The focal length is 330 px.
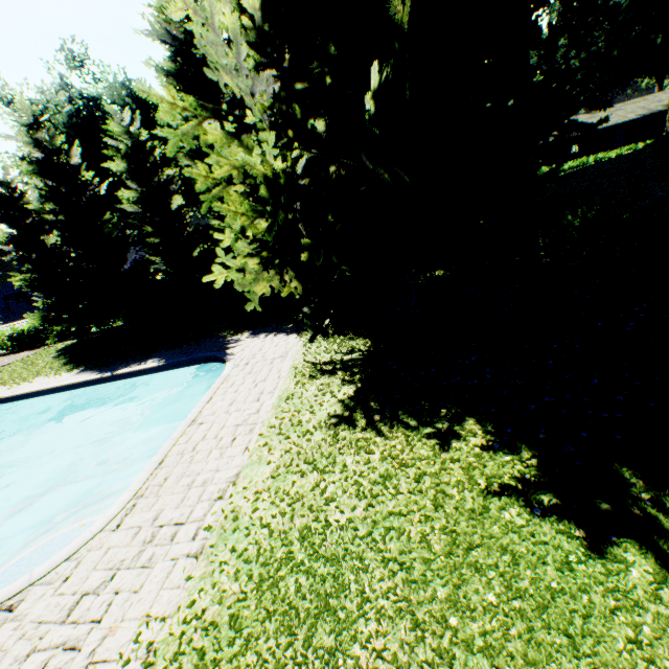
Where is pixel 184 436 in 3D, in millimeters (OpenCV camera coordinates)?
(-3934, 2673, 8773)

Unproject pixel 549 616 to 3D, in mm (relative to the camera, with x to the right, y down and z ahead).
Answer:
(2234, 2930, 3479)

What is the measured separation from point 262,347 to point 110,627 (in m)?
9.51

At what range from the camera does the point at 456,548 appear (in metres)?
4.43

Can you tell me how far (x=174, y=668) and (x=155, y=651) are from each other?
443mm

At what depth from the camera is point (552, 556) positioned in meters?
4.00

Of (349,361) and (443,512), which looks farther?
(349,361)

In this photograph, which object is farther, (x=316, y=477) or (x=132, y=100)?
(x=132, y=100)

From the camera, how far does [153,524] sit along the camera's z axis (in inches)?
245

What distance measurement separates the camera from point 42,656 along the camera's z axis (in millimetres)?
4520

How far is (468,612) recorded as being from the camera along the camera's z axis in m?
3.73

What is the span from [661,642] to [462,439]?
126 inches

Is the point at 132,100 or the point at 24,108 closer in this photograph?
the point at 24,108

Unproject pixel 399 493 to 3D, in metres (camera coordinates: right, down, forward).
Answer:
(1.06, 2.59, 5.43)

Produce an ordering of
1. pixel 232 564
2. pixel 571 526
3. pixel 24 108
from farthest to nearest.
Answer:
pixel 24 108 → pixel 232 564 → pixel 571 526

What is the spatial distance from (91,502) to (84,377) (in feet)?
26.5

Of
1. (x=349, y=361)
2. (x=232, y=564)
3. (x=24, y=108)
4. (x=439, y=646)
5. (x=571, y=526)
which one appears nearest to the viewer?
(x=439, y=646)

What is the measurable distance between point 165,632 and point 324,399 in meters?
5.19

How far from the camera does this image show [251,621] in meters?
4.23

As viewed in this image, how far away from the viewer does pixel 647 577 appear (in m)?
3.64

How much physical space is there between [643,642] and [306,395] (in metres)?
7.07

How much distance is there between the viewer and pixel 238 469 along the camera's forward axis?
6996mm

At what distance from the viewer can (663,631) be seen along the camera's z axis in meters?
3.18
